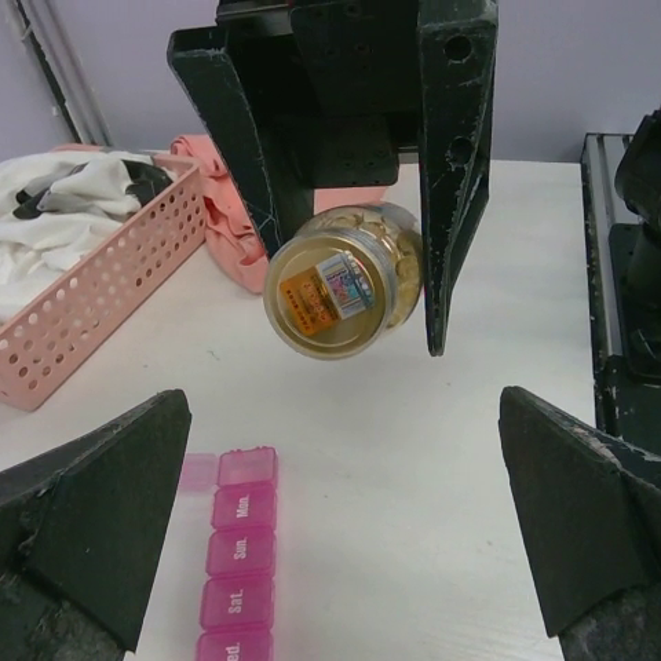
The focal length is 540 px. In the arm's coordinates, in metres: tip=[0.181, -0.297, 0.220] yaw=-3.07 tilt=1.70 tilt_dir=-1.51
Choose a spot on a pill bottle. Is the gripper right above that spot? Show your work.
Pill bottle: pixel (343, 282)
Where the gripper would land: (397, 644)
Error right in the picture ≈ 0.003 m
Error up in the picture ≈ 0.028 m
Picture right, in the arm's axes = (cos(yaw), sin(yaw)) = (cos(-3.07), sin(-3.07)) = (-0.997, -0.072)
Picture up, in the arm's axes = (-sin(yaw), cos(yaw)) = (0.072, -0.997)
Move = error right * picture right + error up * picture up = 0.003 * (-0.997, -0.072) + 0.028 * (0.072, -0.997) = (-0.001, -0.028) m
Goal = tip + move = (0.181, -0.297) + (-0.001, -0.028) = (0.180, -0.325) m
Distance to move = sqrt((-0.001)^2 + (-0.028)^2) = 0.028 m
Lined up (within 0.02 m)? 0.028 >= 0.02, so no
